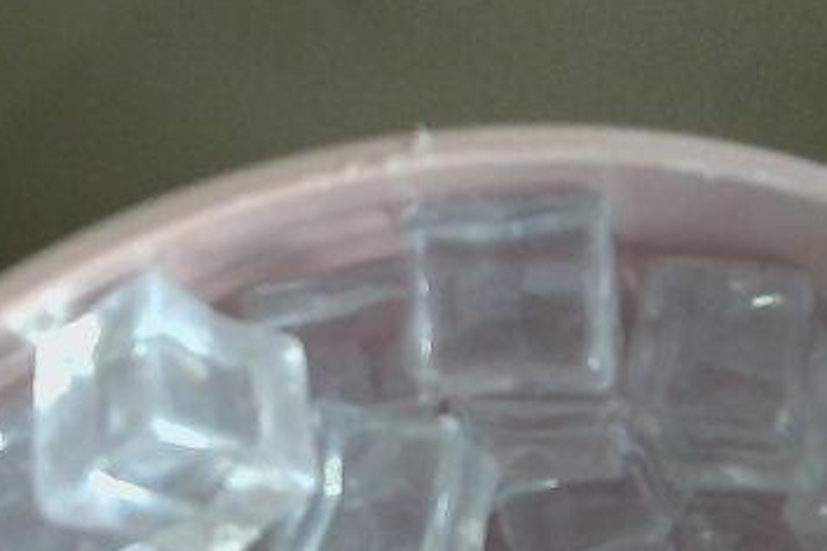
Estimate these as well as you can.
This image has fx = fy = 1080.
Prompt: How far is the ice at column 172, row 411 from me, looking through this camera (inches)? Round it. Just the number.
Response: 5

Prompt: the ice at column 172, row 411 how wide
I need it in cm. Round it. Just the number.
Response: 3

